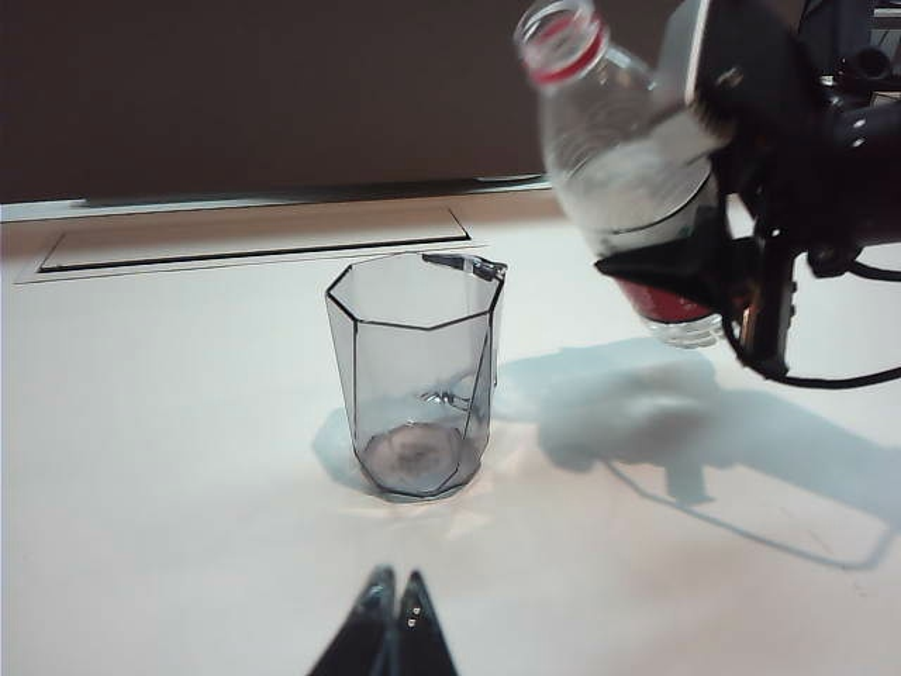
Must the jaws be moved left so they line up with the bottle? Write 1 for yes and 0 for no. 0
How far forward of the tool tip is the bottle, along the tool axis, in cm? Leave out the unit. 21
